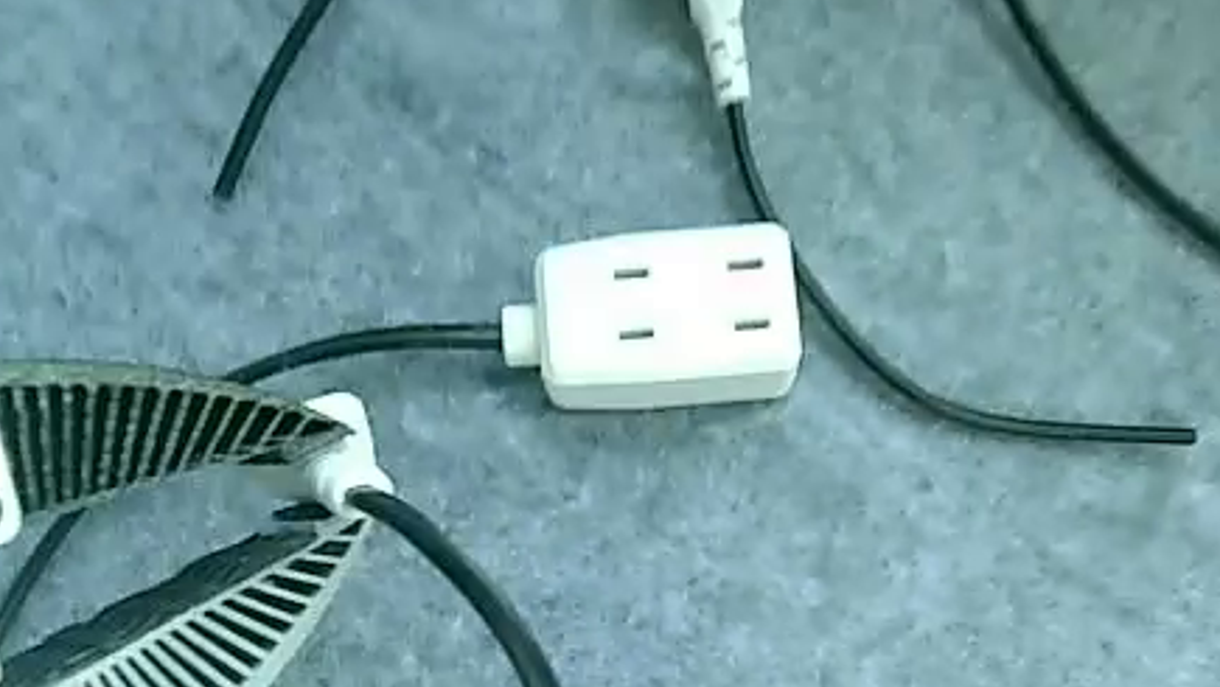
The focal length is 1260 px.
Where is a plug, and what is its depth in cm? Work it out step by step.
Pixel: (677, 315)
Edge pixels: (502, 331), (798, 309)
Span in the image = sqrt((798 - 502)**2 + (331 - 309)**2) = 297 px
Real span ~ 5.7 cm
Depth = focal length * real span / span in the image = 1260 * 5.7 / 297 = 24.2 cm
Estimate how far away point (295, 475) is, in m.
0.21
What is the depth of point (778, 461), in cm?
25.7
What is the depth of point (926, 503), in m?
0.26
